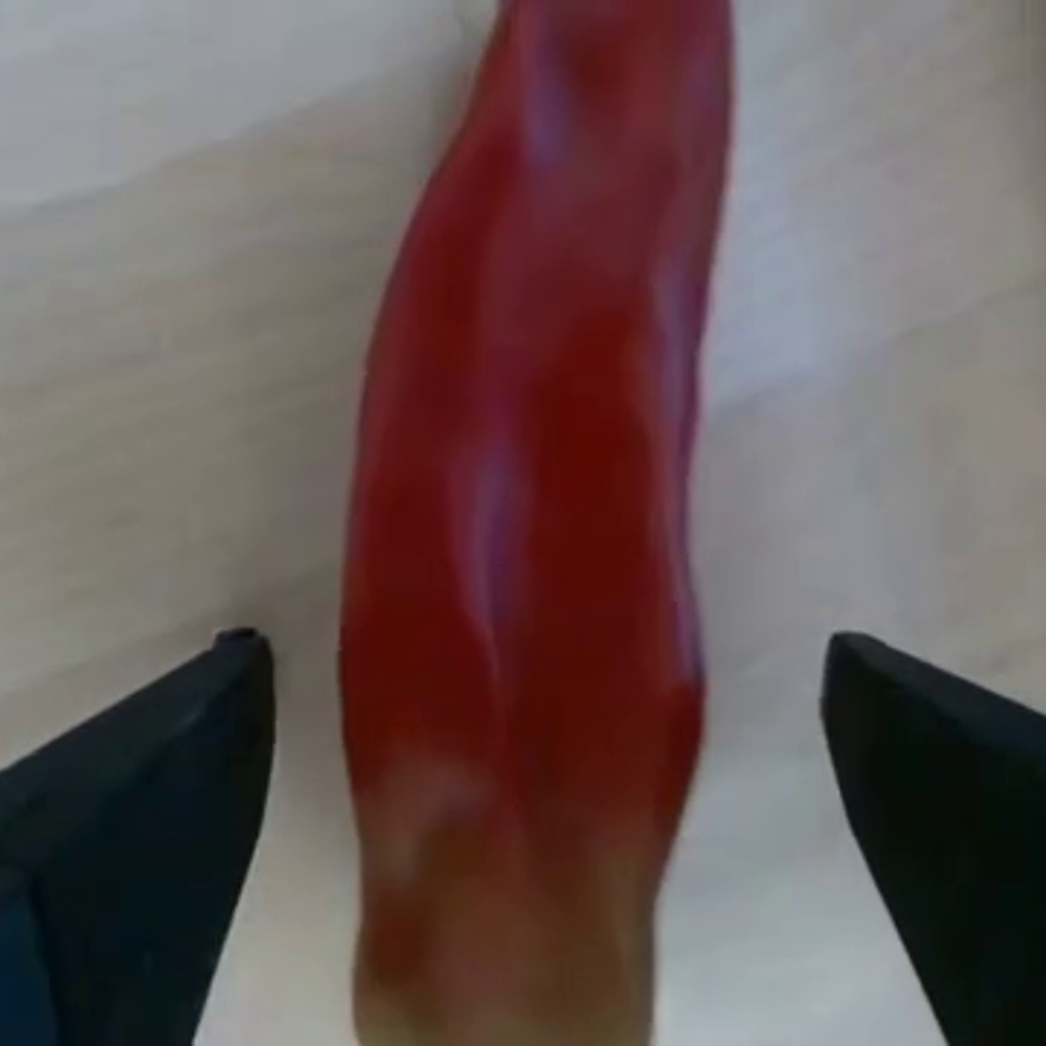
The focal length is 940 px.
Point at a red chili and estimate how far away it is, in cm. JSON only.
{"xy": [538, 582], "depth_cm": 8.7}
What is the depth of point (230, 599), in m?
0.10
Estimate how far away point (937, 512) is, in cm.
11.6
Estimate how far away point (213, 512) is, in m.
0.10
